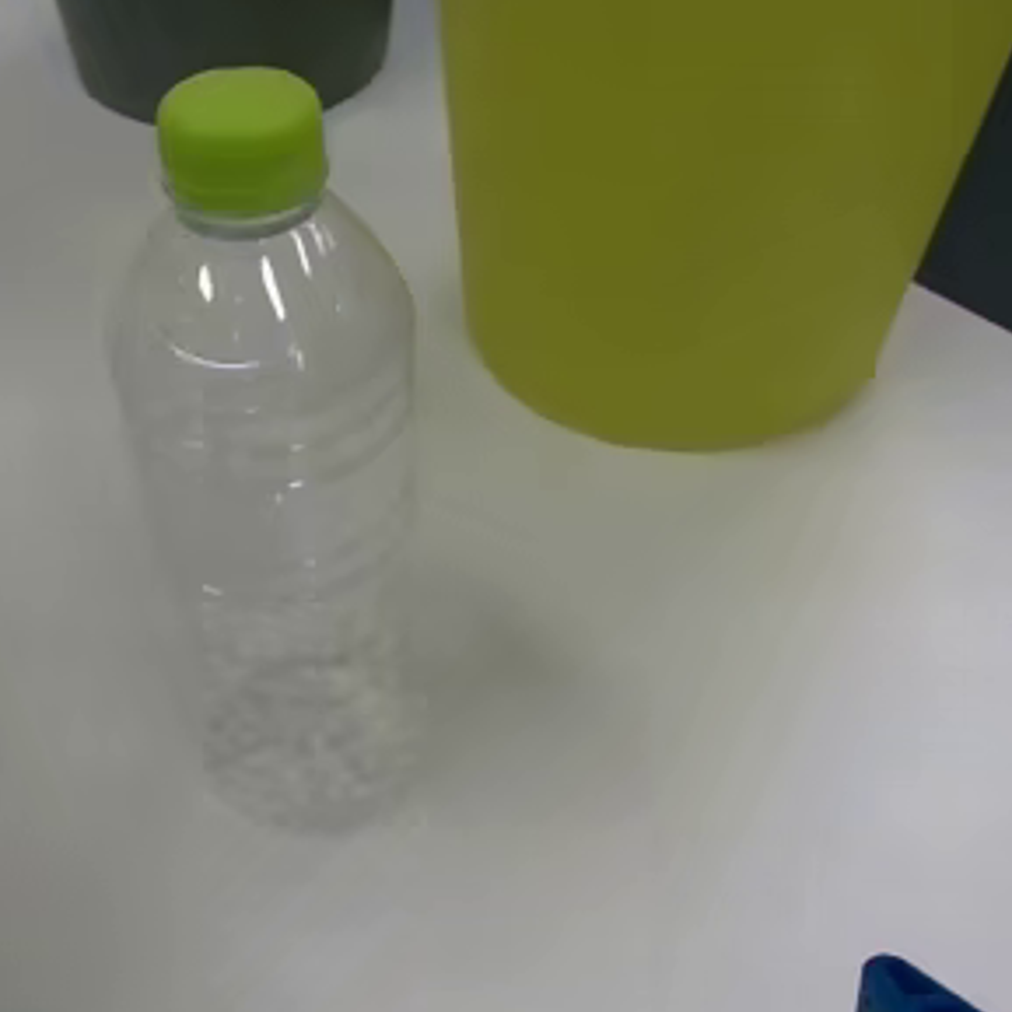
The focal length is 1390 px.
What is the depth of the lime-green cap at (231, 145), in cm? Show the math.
True size ≈ 3.0 cm
Opposite edges: (163, 152), (323, 136)
Apparent size = √((323 − 163)² + (152 − 136)²) = 161 px
Depth = focal length × true size ÷ apparent size = 1390 × 3.0 ÷ 161 = 25.9 cm
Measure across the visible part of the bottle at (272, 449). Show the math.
True size ≈ 6.1 cm
Opposite edges: (132, 451), (412, 448)
Apparent size = √((412 − 132)² + (451 − 448)²) = 280 px
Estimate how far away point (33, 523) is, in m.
0.476
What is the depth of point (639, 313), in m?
0.439
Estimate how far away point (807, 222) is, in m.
0.402
